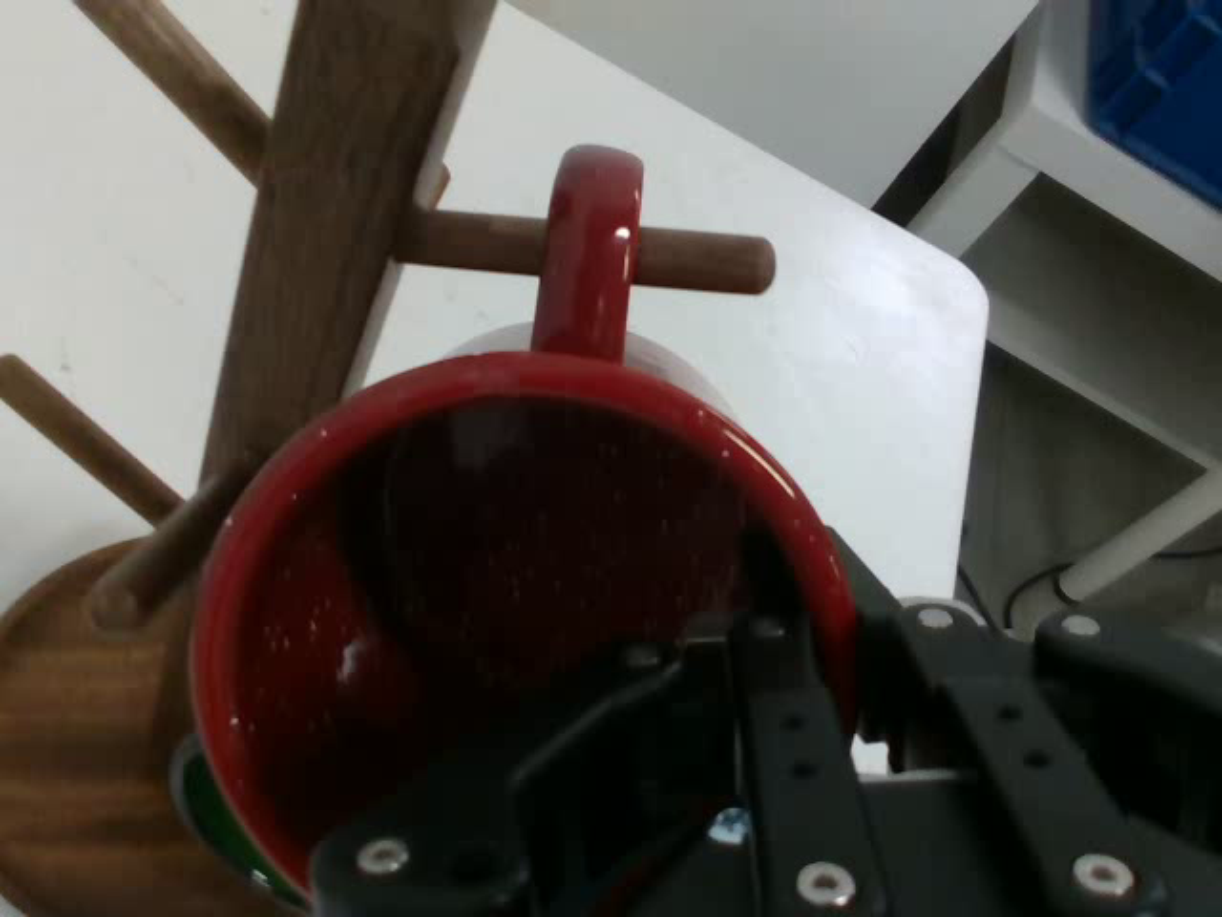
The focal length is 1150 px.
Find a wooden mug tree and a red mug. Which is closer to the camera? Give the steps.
Wooden mug tree: at (346, 170), depth ≈ 17.3 cm
Red mug: at (489, 516), depth ≈ 22.0 cm
Comparison: 17.3 < 22.0
Answer: wooden mug tree
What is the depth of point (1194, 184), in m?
1.08
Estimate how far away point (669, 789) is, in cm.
14.5
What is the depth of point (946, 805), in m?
0.11
